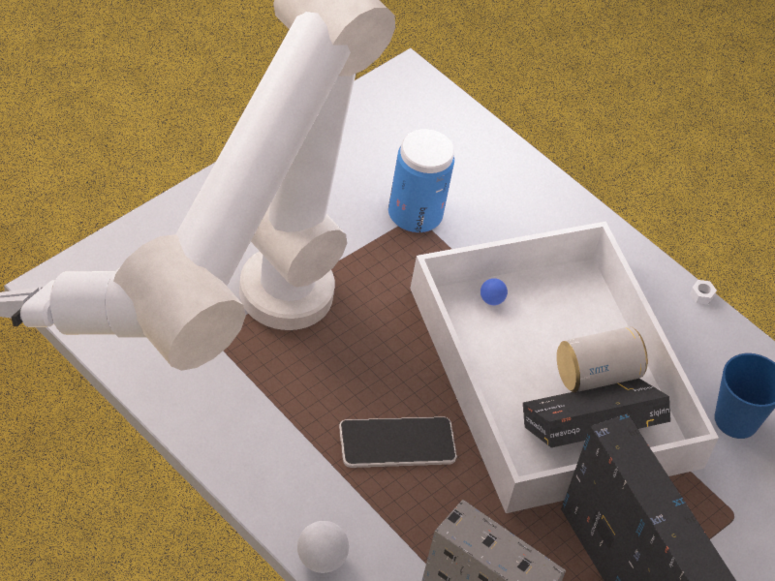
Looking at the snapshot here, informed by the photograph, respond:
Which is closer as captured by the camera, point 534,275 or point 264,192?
point 264,192

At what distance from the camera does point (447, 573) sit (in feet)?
7.189

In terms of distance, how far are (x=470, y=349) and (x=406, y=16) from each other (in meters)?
1.976

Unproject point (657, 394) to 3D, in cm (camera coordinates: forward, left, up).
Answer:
(248.6, -37.1, -14.3)

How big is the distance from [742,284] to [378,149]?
1.430 m

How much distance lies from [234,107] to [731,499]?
6.544 ft

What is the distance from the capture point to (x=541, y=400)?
98.78 inches

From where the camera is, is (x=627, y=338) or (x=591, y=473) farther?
(x=627, y=338)

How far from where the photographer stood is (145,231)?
105.05 inches

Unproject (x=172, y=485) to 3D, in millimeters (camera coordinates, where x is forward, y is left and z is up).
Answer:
(3496, 415, -378)

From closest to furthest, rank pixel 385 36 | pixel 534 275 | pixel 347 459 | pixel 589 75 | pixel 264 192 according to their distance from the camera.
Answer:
pixel 264 192, pixel 385 36, pixel 347 459, pixel 534 275, pixel 589 75

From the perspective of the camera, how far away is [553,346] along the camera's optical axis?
2.617m

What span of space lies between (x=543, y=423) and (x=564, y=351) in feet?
0.414

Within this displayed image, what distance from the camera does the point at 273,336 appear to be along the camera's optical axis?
257.2 cm

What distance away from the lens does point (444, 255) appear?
2607mm

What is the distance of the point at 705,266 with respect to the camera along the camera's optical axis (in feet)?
13.176

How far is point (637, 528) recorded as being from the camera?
2.247 meters
